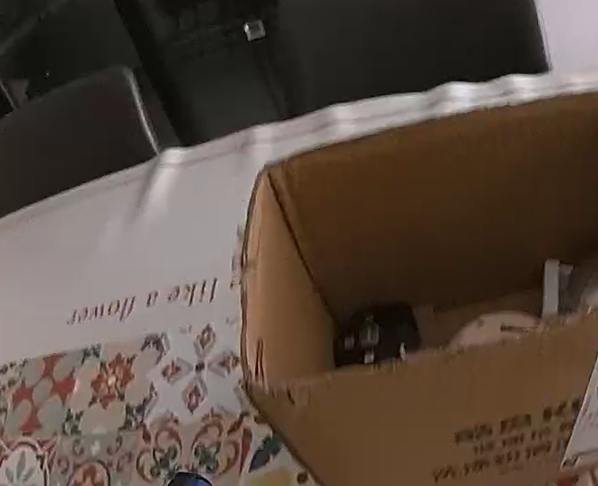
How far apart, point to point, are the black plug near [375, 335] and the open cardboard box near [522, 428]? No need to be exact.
roughly 0.14m
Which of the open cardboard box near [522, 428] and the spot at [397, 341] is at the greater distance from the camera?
the spot at [397, 341]
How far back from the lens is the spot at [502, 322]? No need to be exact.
roughly 0.31m
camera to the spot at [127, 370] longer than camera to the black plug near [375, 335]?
yes
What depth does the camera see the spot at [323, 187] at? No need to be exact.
roughly 0.31m
